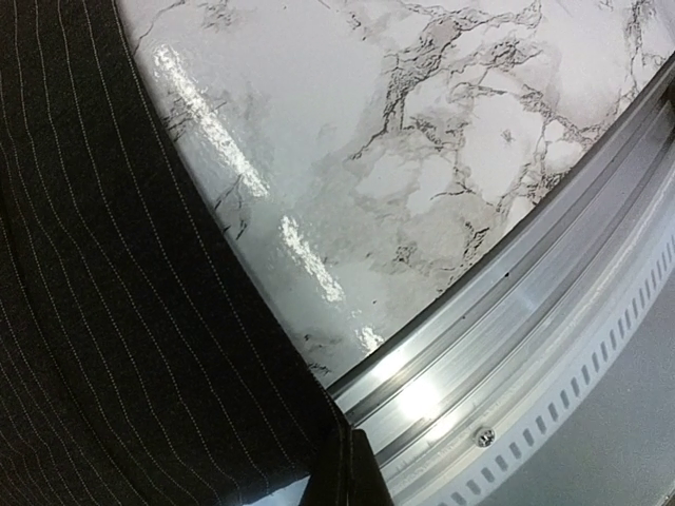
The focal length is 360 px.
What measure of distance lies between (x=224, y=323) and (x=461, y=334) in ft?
0.33

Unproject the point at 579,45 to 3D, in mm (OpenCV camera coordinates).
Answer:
(140, -127, 153)

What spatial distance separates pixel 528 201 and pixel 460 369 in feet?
0.28

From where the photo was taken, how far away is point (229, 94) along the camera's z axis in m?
0.12

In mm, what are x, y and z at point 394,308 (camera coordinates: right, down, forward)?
(20, 19, 139)

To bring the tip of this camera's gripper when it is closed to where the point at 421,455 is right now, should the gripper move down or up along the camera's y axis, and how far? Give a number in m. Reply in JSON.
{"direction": "down", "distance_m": 0.042}

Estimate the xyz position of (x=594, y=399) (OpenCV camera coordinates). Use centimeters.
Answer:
(16.6, 9.2, 18.4)

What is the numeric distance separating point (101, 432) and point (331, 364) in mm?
98

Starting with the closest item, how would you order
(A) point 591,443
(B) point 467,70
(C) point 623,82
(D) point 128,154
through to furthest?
(D) point 128,154, (B) point 467,70, (C) point 623,82, (A) point 591,443

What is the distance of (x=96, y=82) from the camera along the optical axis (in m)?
0.10

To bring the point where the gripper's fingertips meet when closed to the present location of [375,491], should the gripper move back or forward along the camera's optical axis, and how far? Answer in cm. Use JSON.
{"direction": "back", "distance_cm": 3.2}

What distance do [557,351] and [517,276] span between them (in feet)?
0.19

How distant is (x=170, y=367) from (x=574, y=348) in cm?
20.3

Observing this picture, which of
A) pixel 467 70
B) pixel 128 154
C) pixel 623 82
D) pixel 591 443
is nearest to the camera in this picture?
pixel 128 154

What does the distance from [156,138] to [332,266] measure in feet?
0.26

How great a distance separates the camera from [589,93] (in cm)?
15.6

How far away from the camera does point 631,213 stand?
17.5cm

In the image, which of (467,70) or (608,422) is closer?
(467,70)

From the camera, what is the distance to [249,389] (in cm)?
12.1

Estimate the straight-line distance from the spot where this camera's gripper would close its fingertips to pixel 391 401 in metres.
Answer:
0.06

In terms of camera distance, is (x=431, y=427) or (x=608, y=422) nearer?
(x=431, y=427)

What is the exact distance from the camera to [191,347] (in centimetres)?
11.5

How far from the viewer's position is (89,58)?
3.86 inches

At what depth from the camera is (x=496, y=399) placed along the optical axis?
0.16 m

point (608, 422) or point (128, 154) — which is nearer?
point (128, 154)

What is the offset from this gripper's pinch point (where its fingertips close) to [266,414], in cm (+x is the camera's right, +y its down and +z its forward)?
(-3.0, 0.4, 2.9)

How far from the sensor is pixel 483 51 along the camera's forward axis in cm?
13.8
